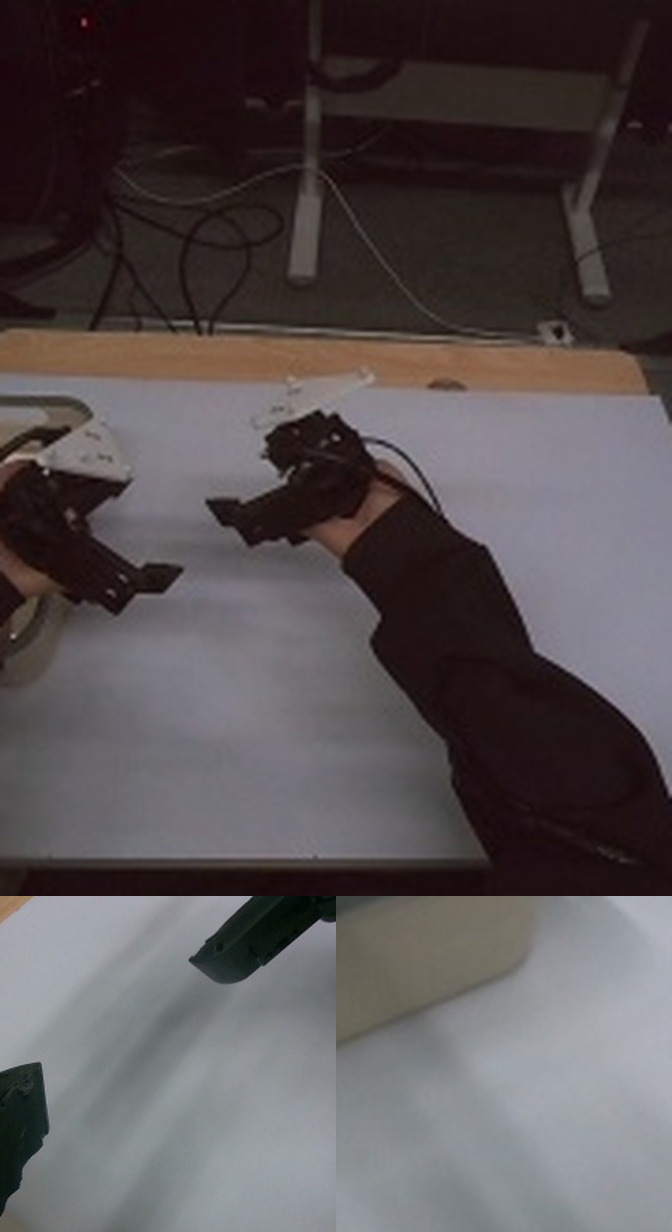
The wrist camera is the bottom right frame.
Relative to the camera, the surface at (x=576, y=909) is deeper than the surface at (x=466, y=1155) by 93 mm.
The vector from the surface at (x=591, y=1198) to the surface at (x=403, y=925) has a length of 124 mm.
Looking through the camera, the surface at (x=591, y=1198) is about 252 mm away.
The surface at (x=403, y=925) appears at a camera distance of 260 mm.
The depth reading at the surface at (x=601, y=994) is 320 mm.
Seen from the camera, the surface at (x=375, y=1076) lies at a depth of 287 mm.
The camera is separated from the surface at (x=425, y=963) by 284 mm.
